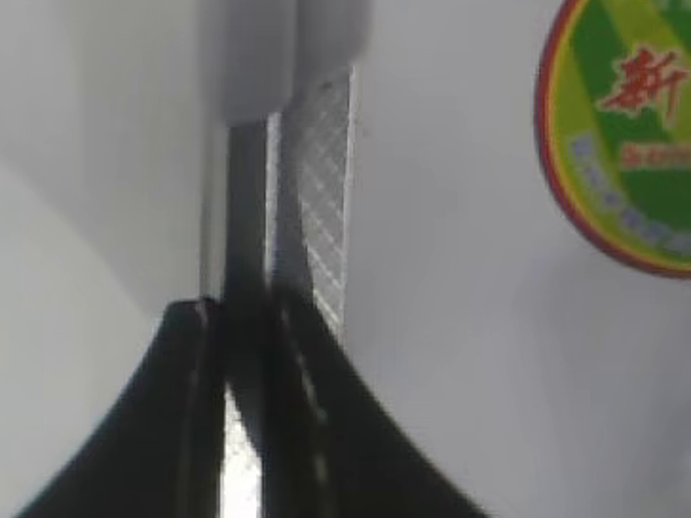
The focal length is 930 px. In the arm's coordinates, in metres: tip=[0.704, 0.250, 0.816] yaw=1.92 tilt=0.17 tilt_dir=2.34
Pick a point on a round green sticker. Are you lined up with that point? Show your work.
Round green sticker: at (688, 71)
Spot straight below the gripper: (235, 364)
Offset right in the image ≈ 0.059 m
Offset up in the image ≈ 0.039 m
Image right, in the arm's axes = (cos(yaw), sin(yaw)) = (cos(1.92), sin(1.92)) = (-0.342, 0.940)
Image up, in the arm's axes = (-sin(yaw), cos(yaw)) = (-0.940, -0.342)
Move = offset right × image right + offset up × image up = 0.059 × (-0.342, 0.940) + 0.039 × (-0.940, -0.342) = (-0.057, 0.042) m
Target = tip + move = (0.704, 0.250) + (-0.057, 0.042) = (0.647, 0.292) m
Distance to move = √((-0.057)² + 0.042²) = 0.071 m
Lined up (within 0.02 m)? 0.071 ≥ 0.02, so no
